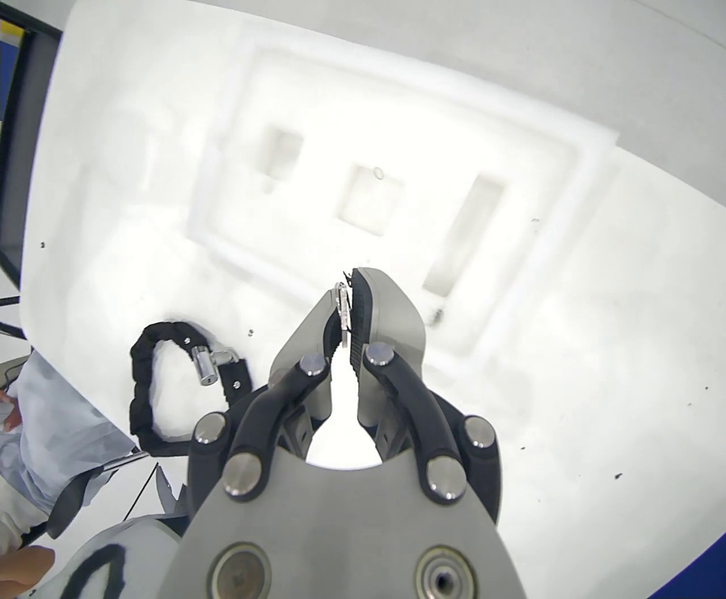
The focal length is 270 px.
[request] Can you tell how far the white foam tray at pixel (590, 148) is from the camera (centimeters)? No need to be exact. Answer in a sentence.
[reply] Relative to the camera, the white foam tray at pixel (590, 148) sits at a depth of 17 cm.
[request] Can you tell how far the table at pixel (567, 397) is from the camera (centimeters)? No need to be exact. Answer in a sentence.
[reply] Relative to the camera, the table at pixel (567, 397) sits at a depth of 23 cm.
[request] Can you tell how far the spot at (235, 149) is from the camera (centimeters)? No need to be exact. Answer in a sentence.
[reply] Relative to the camera, the spot at (235, 149) sits at a depth of 24 cm.
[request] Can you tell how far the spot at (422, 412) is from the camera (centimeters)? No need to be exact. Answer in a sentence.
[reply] Relative to the camera, the spot at (422, 412) sits at a depth of 7 cm.
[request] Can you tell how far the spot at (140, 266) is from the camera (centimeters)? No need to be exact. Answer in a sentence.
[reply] Relative to the camera, the spot at (140, 266) sits at a depth of 35 cm.
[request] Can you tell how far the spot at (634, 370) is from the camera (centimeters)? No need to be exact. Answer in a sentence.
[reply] Relative to the camera, the spot at (634, 370) sits at a depth of 21 cm.
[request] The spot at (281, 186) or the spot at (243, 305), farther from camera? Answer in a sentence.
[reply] Depth comparison of the spot at (281, 186) and the spot at (243, 305): the farther is the spot at (243, 305).
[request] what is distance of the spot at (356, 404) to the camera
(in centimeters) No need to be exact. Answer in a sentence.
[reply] From the viewpoint of this photo, the spot at (356, 404) is 29 cm away.
